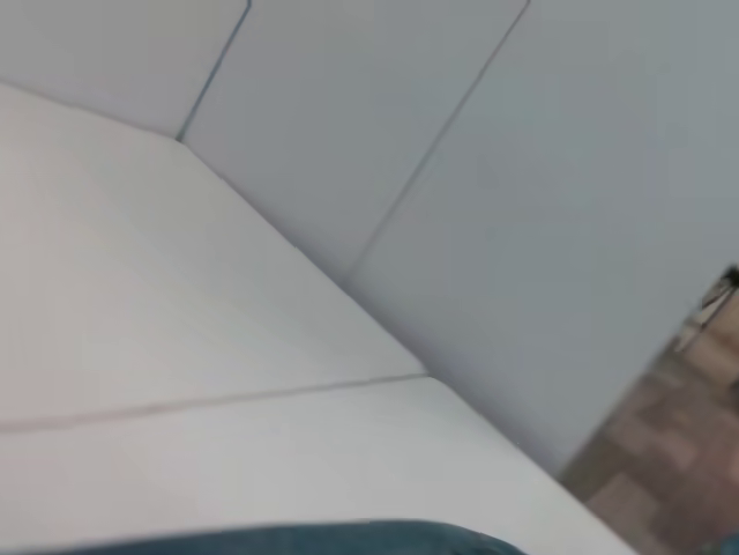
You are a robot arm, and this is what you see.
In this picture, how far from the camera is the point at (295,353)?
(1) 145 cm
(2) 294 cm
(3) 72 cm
(3) 72 cm
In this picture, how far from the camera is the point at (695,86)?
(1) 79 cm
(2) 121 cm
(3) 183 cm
(1) 79 cm
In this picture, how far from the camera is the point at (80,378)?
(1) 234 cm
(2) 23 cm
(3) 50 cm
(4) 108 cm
(3) 50 cm
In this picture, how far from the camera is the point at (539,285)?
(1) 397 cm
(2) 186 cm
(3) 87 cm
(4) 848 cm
(3) 87 cm
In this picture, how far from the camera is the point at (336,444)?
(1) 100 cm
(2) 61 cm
(2) 61 cm
